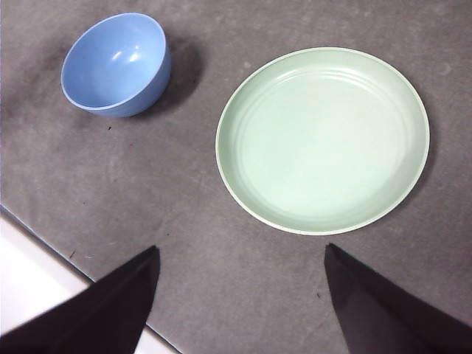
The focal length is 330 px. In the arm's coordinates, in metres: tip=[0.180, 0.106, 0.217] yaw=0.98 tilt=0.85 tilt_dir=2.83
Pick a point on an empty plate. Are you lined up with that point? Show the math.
Empty plate: at (322, 138)
Where the gripper would land if lowered straight down: (306, 300)
Gap right in the image: about 0.029 m
Gap up in the image: about 0.158 m
Image right, in the arm's axes = (cos(yaw), sin(yaw)) = (cos(0.98), sin(0.98)) = (0.557, 0.830)
Image up, in the arm's axes = (-sin(yaw), cos(yaw)) = (-0.830, 0.557)
Move = gap right * image right + gap up * image up = 0.029 * (0.557, 0.830) + 0.158 * (-0.830, 0.557) = (-0.115, 0.112) m
Goal = tip + move = (0.180, 0.106) + (-0.115, 0.112) = (0.065, 0.218) m
Distance to move = sqrt((-0.115)^2 + 0.112^2) = 0.161 m
Lined up (within 0.02 m)? 0.161 >= 0.02, so no
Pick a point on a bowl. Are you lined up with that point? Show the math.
Bowl: at (117, 63)
Where the gripper would land if lowered straight down: (306, 300)
Gap right in the image: about -0.228 m
Gap up in the image: about 0.301 m
Image right, in the arm's axes = (cos(yaw), sin(yaw)) = (cos(0.98), sin(0.98)) = (0.557, 0.830)
Image up, in the arm's axes = (-sin(yaw), cos(yaw)) = (-0.830, 0.557)
Move = gap right * image right + gap up * image up = -0.228 * (0.557, 0.830) + 0.301 * (-0.830, 0.557) = (-0.377, -0.022) m
Goal = tip + move = (0.180, 0.106) + (-0.377, -0.022) = (-0.197, 0.084) m
Distance to move = sqrt((-0.377)^2 + (-0.022)^2) = 0.378 m
Lined up (within 0.02 m)? 0.378 >= 0.02, so no
